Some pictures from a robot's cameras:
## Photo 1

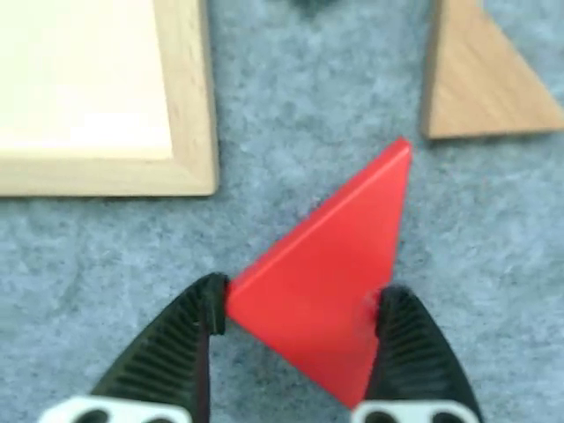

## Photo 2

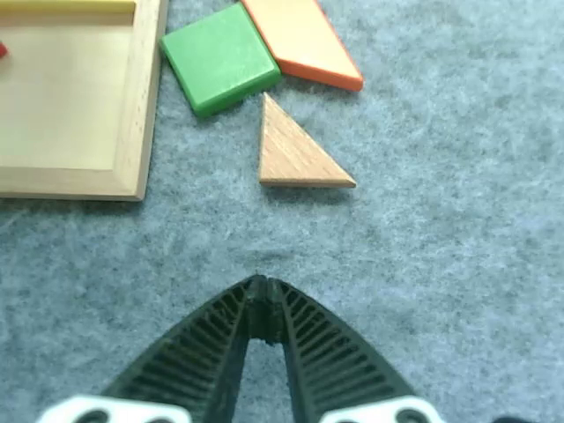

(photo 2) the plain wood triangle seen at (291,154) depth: 144 mm.
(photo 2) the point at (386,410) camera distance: 74 mm.
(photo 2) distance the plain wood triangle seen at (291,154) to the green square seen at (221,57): 48 mm.
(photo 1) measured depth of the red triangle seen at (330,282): 109 mm.
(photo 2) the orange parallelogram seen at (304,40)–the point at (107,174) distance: 90 mm.
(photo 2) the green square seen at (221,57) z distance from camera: 153 mm.
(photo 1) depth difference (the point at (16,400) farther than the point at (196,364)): 59 mm.
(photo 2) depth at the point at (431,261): 145 mm.
